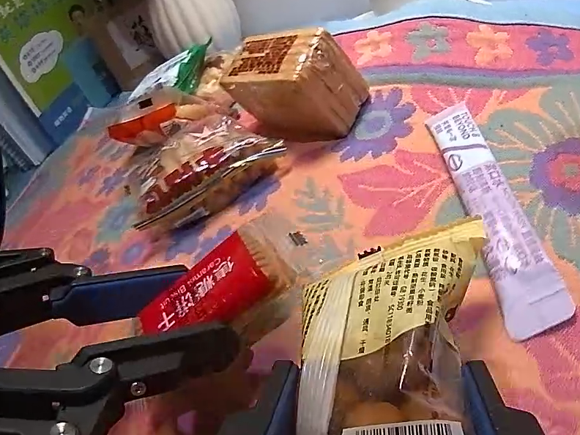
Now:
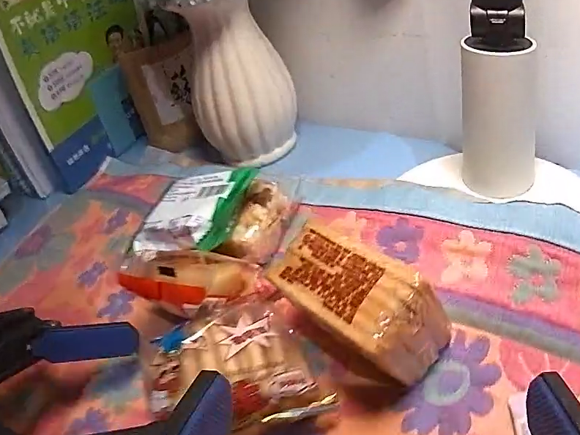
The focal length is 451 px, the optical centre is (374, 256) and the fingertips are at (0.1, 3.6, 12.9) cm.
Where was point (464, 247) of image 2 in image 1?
[371, 40]
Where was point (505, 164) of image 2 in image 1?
out of view
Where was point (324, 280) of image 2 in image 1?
[258, 61]
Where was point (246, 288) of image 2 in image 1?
[209, 112]
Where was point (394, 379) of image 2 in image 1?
[327, 126]
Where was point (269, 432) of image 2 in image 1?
[237, 198]
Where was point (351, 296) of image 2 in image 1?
[277, 59]
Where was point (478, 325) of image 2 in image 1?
[390, 81]
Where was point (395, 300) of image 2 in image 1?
[306, 47]
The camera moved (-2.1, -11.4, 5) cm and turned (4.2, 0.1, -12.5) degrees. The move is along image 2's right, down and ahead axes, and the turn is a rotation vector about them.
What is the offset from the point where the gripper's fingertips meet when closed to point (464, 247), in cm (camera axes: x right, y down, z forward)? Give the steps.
In image 1: (371, 40)
Lens distortion: too large to triangulate
Depth by eye ≈ 23.3 cm
Right of the camera = (x - centre x) × depth / focal length = (464 - 374) × 23.3 / 451 = 4.6 cm
Down from the camera = (y - centre y) × depth / focal length = (247 - 256) × 23.3 / 451 = -0.5 cm
From the fingertips = (right, down, depth) - fingertips = (4.6, -0.5, 23.3) - (0.1, 3.6, 12.9) = (4.5, -4.1, 10.4) cm
Between the fingers? no
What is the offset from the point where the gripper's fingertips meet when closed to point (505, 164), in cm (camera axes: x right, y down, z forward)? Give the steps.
In image 1: out of view, so can't triangulate
Depth by eye ≈ 27.5 cm
Right of the camera ≈ 8.4 cm
Down from the camera ≈ -5.9 cm
From the fingertips = (right, down, depth) - fingertips = (8.4, -5.9, 27.5) - (0.1, 3.6, 12.9) = (8.3, -9.5, 14.6) cm
Between the fingers? no
